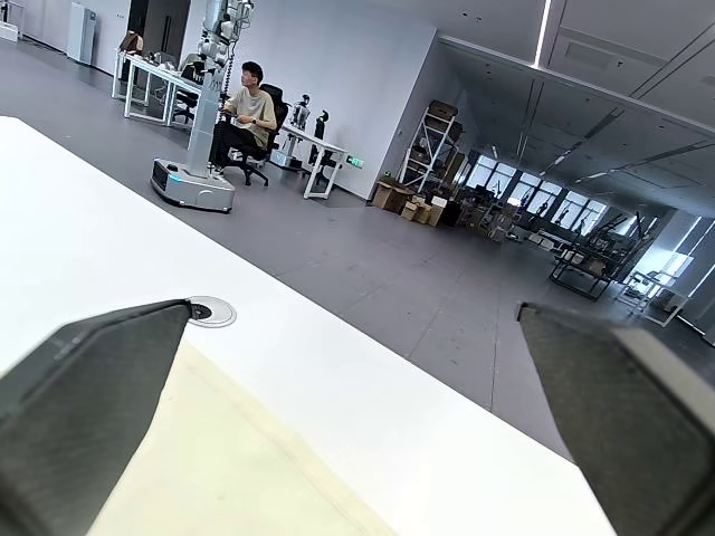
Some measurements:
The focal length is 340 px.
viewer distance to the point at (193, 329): 33.3 centimeters
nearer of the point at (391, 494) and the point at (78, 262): the point at (391, 494)
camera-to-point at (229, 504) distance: 20.7 centimeters
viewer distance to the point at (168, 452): 22.1 centimeters
